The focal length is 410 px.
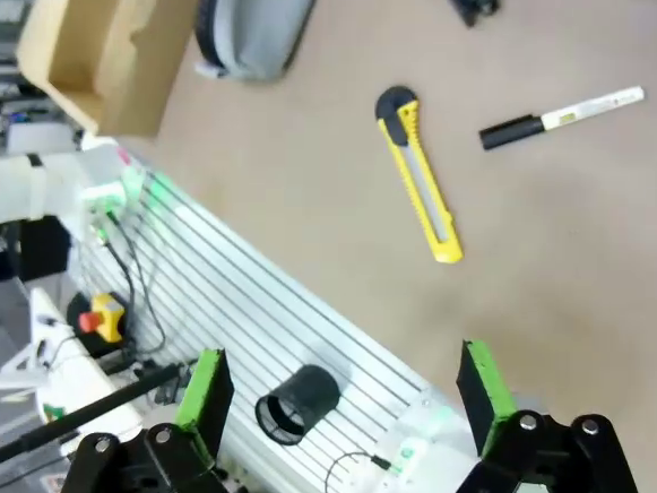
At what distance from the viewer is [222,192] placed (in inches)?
16.78

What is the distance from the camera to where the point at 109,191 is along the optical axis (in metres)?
0.686

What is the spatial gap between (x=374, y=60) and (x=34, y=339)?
104.8cm

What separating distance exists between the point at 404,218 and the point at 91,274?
0.811 metres

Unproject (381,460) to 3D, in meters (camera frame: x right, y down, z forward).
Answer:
(0.073, 0.289, 0.502)

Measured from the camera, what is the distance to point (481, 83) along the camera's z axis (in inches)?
11.21

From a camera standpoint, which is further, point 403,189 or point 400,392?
point 400,392

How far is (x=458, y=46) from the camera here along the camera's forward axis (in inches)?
11.27

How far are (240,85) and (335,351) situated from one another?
1.220ft

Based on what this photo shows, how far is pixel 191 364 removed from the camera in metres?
0.703

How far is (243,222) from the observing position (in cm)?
41.9

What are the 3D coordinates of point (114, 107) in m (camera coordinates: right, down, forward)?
(-0.230, -0.151, 0.387)

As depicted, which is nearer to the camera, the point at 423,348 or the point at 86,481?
the point at 86,481

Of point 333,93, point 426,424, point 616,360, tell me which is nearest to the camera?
point 616,360

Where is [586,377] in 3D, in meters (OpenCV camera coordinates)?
(0.214, 0.107, 0.282)

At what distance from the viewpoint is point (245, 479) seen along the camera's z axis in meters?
0.727

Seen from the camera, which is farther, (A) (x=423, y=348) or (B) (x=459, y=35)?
(A) (x=423, y=348)

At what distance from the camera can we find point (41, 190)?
1.885 ft

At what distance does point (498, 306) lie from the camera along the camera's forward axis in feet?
1.024

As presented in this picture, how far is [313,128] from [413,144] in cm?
9.6

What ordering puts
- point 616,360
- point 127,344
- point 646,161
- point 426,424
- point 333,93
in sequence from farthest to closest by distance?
point 127,344 > point 426,424 > point 333,93 > point 616,360 > point 646,161

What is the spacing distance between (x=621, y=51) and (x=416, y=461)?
1.638 feet

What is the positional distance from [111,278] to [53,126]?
183.8 centimetres
